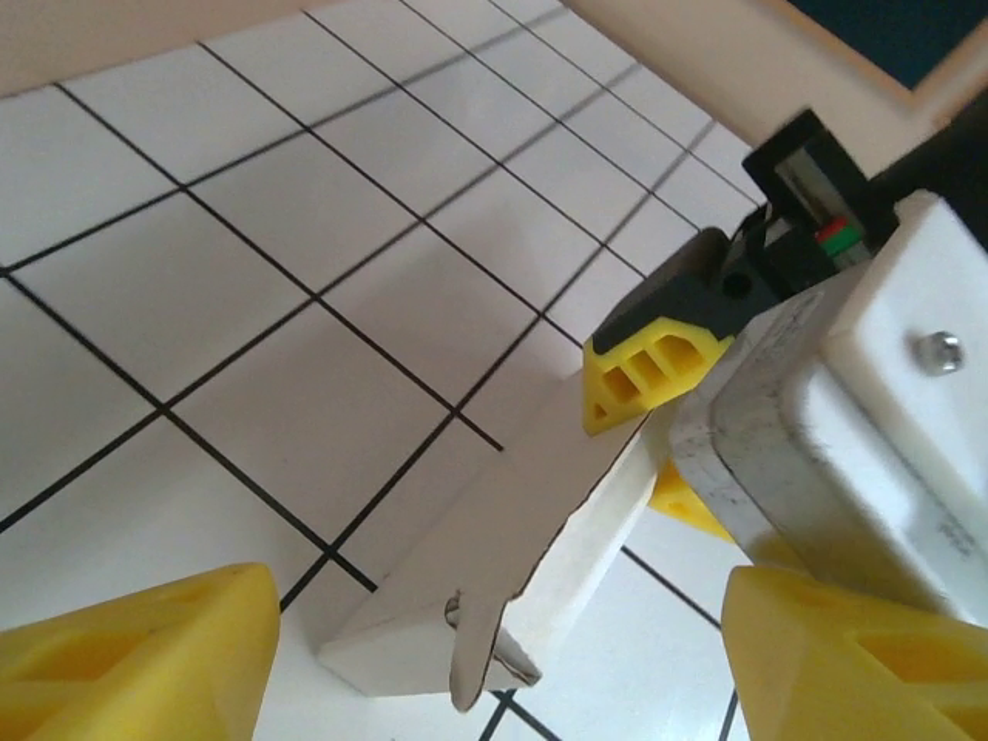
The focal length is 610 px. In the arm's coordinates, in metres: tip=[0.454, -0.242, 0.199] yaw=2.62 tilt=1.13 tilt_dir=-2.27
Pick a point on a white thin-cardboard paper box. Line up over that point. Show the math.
White thin-cardboard paper box: at (474, 613)
Where the gripper would land: (326, 730)
Offset right in the picture: about 0.015 m
Offset up in the picture: about 0.012 m
Picture right, in the arm's axes = (cos(yaw), sin(yaw)) = (cos(2.62), sin(2.62)) = (-0.867, 0.498)
Picture up, in the arm's axes = (-sin(yaw), cos(yaw)) = (-0.498, -0.867)
Move = offset right * picture right + offset up * picture up = 0.015 * (-0.867, 0.498) + 0.012 * (-0.498, -0.867) = (-0.019, -0.003) m
Target = tip + move = (0.454, -0.242) + (-0.019, -0.003) = (0.435, -0.245) m
Distance to move = sqrt((-0.019)^2 + (-0.003)^2) = 0.019 m
Lined up before moving (within 0.02 m)? 0.019 < 0.02, so yes
